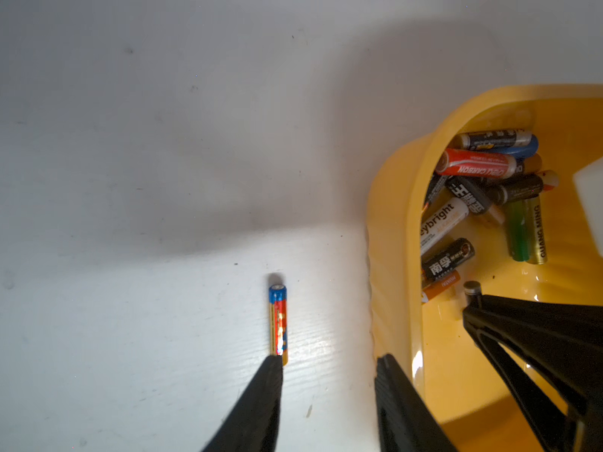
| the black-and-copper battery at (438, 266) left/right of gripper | right |
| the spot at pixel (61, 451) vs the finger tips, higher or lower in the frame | lower |
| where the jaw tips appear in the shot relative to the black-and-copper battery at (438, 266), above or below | below |
